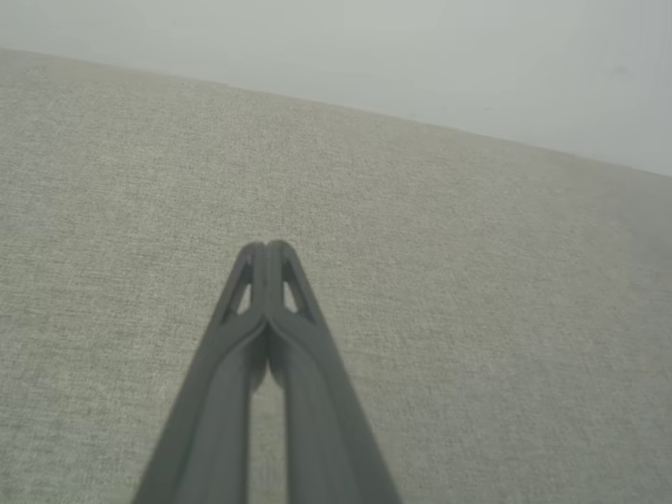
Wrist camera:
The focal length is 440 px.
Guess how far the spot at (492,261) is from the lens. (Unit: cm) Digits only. 30.1
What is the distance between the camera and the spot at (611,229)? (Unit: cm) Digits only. 38.0
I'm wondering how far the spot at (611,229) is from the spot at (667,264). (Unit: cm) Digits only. 4.6
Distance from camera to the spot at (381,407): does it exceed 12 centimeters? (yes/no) yes
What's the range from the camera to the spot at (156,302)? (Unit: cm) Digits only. 20.2
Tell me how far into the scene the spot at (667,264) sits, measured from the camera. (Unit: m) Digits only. 0.362
